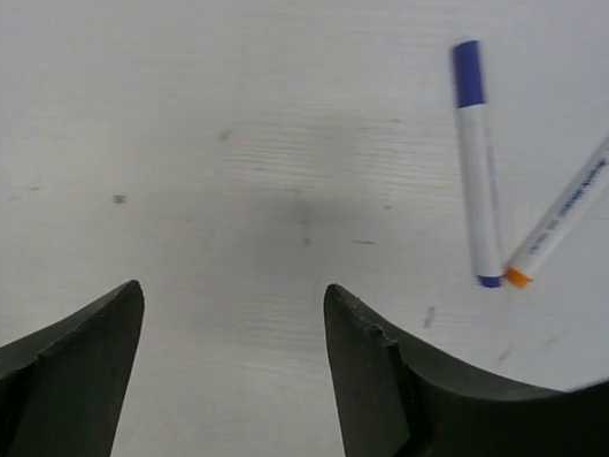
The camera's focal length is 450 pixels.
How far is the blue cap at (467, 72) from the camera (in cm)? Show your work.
True size ≈ 3.0 cm
Edge pixels: (464, 42), (471, 105)
Apparent size = sqrt((471 - 464)^2 + (105 - 42)^2) = 63 px
Depth = focal length * true size / apparent size = 450 * 3.0 / 63 = 21.4 cm
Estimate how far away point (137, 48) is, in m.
0.250
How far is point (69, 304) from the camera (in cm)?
28.5
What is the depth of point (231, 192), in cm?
25.4
